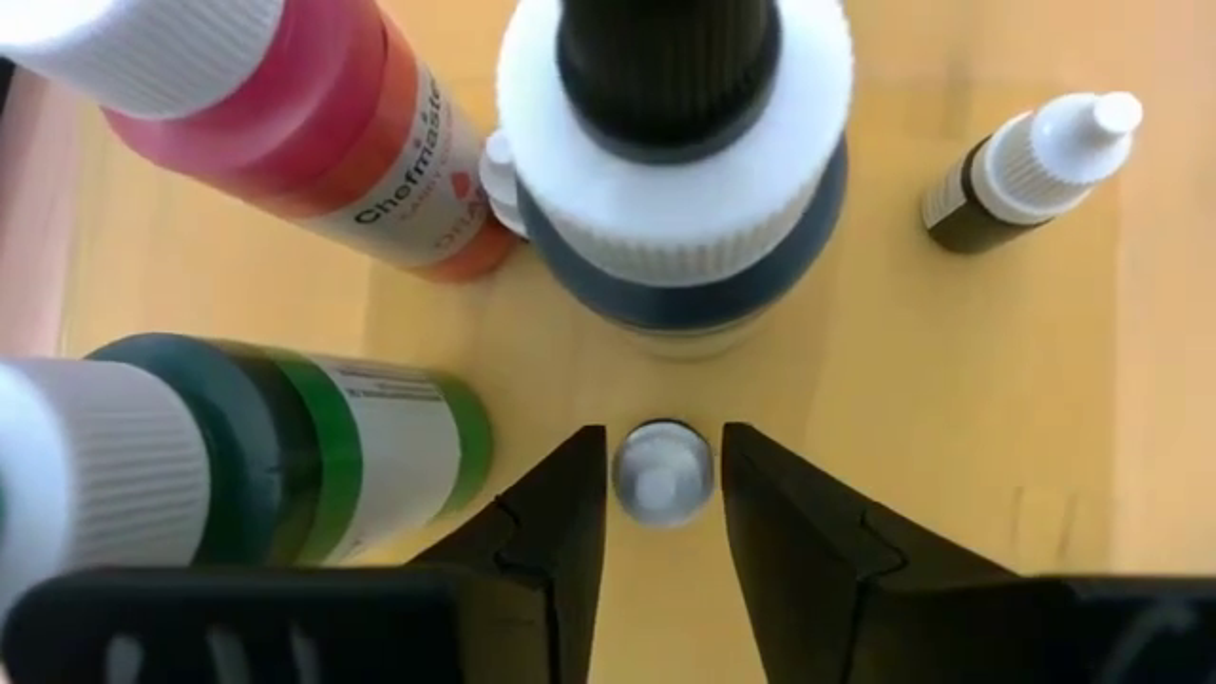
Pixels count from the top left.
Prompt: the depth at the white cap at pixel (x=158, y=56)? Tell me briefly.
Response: Approximately 2.3 in.

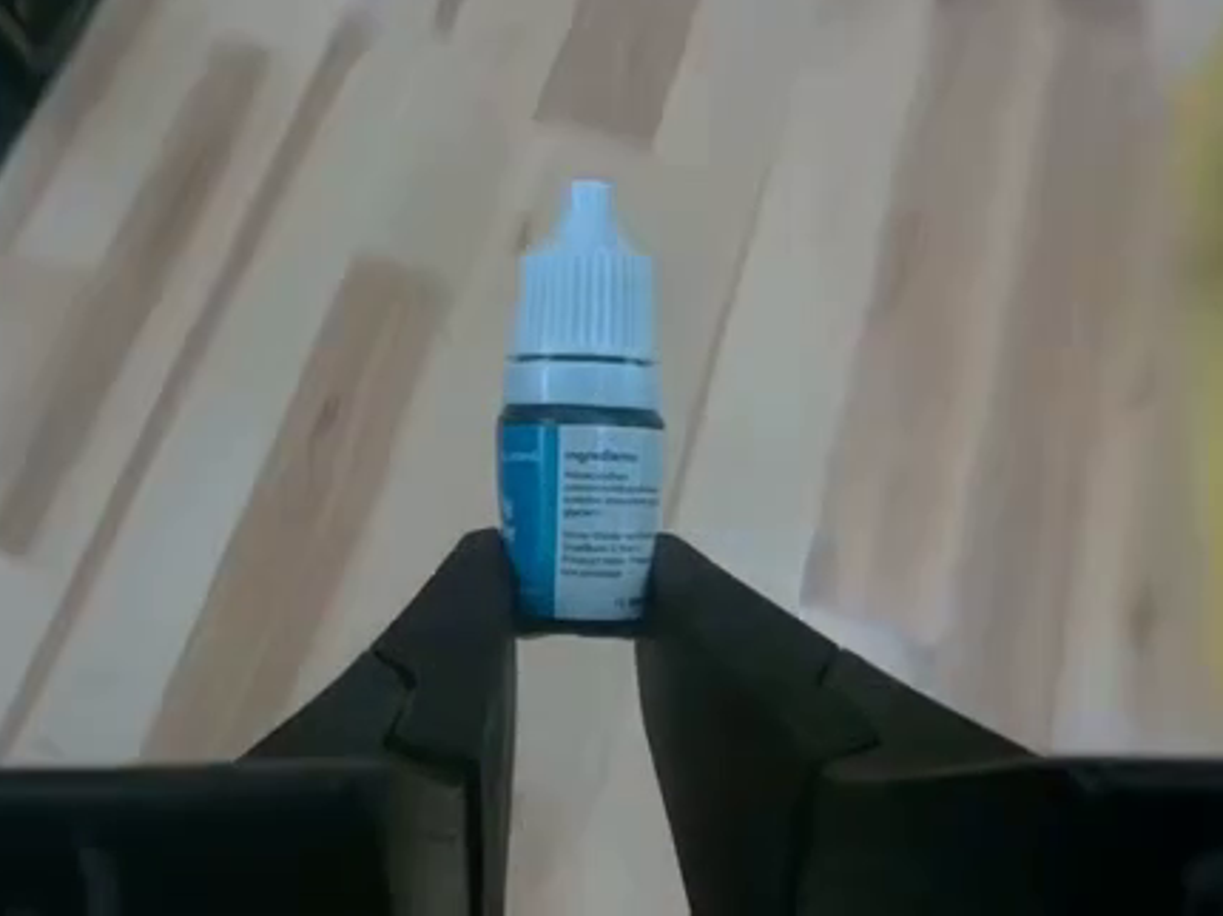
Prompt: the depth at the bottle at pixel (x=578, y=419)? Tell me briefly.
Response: Approximately 3.8 in.

